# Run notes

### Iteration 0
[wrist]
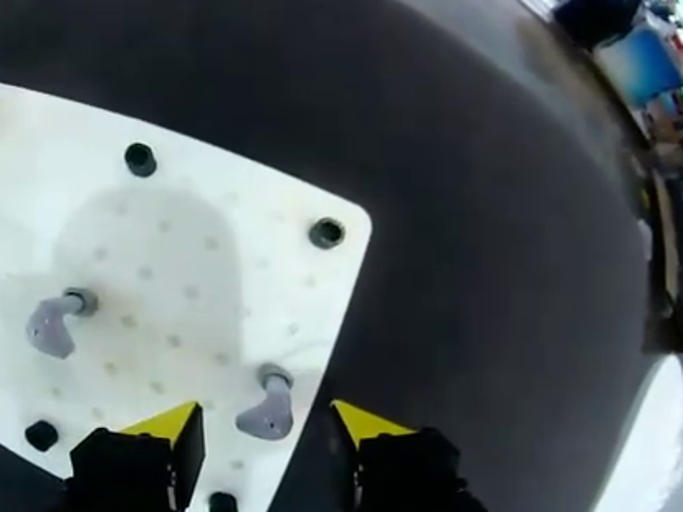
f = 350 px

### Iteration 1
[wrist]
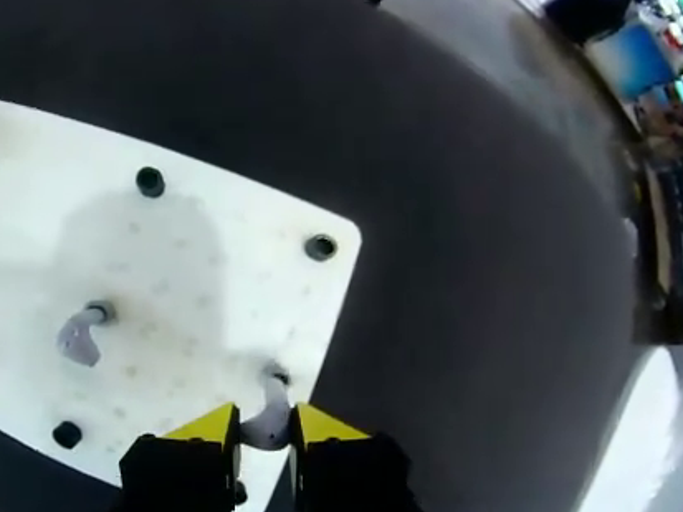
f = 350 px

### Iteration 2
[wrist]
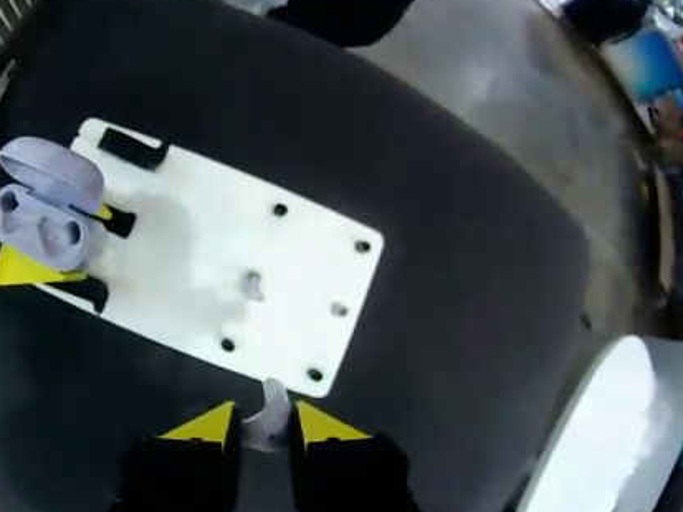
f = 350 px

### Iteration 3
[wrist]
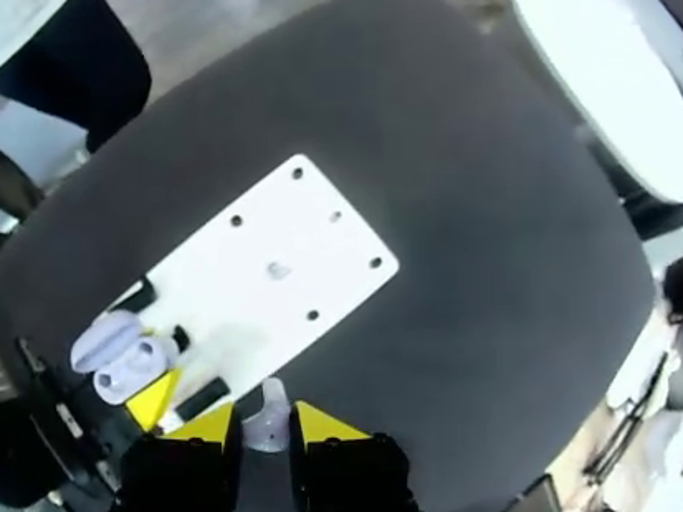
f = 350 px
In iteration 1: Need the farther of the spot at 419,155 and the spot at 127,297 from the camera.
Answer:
the spot at 419,155
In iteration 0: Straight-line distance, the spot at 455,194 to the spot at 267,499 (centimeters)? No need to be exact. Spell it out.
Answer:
eighteen centimetres
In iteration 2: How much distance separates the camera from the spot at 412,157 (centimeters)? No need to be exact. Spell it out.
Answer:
thirty-five centimetres
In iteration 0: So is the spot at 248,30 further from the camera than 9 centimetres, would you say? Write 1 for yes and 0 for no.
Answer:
1
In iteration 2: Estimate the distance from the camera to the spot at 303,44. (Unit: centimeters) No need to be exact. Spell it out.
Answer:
thirty-two centimetres
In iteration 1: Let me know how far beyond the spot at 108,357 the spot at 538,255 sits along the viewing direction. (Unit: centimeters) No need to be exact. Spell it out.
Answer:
eleven centimetres
